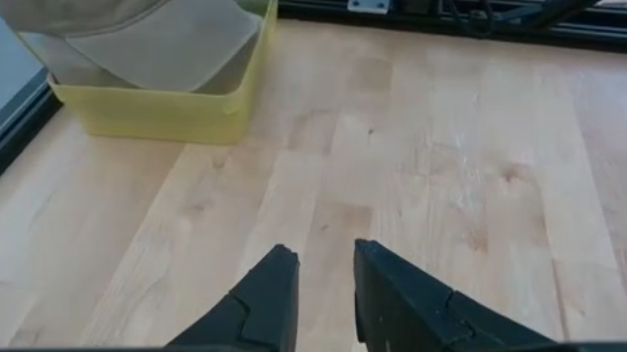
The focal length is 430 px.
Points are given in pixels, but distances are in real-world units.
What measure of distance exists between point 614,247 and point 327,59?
334 mm

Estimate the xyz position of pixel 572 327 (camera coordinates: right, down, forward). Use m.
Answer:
(0.180, 0.106, 0.308)

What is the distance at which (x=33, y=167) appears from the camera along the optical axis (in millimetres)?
392

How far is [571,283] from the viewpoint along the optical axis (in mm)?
330

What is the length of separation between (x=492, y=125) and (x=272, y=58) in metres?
0.255

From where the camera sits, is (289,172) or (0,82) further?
(0,82)

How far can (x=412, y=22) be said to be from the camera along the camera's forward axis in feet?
1.779

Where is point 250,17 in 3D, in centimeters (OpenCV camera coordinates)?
(-6.7, -16.6, 44.2)

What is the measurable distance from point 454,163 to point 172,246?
0.864ft

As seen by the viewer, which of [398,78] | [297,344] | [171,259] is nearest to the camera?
[297,344]

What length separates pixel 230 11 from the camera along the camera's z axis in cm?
43.7

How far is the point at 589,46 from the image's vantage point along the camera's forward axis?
52.2 cm

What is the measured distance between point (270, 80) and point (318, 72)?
5.7cm

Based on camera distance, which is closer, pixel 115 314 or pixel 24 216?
pixel 115 314

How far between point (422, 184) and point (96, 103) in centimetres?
31.1

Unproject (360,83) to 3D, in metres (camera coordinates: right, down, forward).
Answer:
(0.052, -0.103, 0.480)

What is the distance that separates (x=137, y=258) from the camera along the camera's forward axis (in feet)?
1.096

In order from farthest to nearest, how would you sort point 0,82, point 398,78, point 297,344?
1. point 0,82
2. point 398,78
3. point 297,344

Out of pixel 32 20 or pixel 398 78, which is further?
pixel 398 78

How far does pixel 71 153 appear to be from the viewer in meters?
0.406

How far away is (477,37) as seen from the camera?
1.755 feet

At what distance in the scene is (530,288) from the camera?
0.326 m

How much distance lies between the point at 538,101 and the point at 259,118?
294 millimetres
